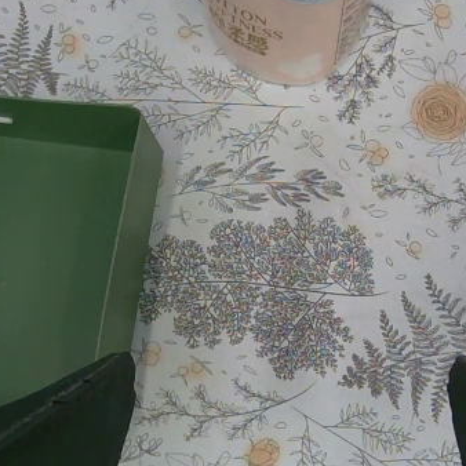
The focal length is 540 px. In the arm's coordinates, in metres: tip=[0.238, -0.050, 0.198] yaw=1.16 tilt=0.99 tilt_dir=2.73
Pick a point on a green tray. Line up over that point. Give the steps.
Green tray: at (4, 208)
Spot straight below the gripper: (288, 365)
Gap right in the picture ≈ -0.184 m
Gap up in the picture ≈ 0.097 m
Picture right, in the arm's axes = (cos(yaw), sin(yaw)) = (cos(1.16), sin(1.16)) = (0.399, 0.917)
Picture up, in the arm's axes = (-sin(yaw), cos(yaw)) = (-0.917, 0.399)
Move = gap right · picture right + gap up · picture up = -0.184 · (0.399, 0.917) + 0.097 · (-0.917, 0.399) = (-0.162, -0.130) m
Target = tip + move = (0.238, -0.050) + (-0.162, -0.130) = (0.076, -0.180) m
Length of the move = √((-0.162)² + (-0.130)²) = 0.208 m
Lined up before the move (within 0.02 m)? 0.208 ≥ 0.02, so no
